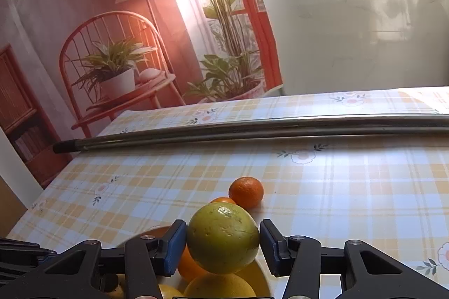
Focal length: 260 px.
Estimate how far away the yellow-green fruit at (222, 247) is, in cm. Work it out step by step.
Actual size ≈ 3.8 cm
Edges: (222, 202), (222, 273)
Size in the image = 273 − 202 = 71 px
Distance = focal length × actual size / size in the image = 260 × 3.8 / 71 = 13.9 cm
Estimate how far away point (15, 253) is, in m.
0.160
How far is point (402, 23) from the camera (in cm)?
94.7
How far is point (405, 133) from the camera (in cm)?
28.5
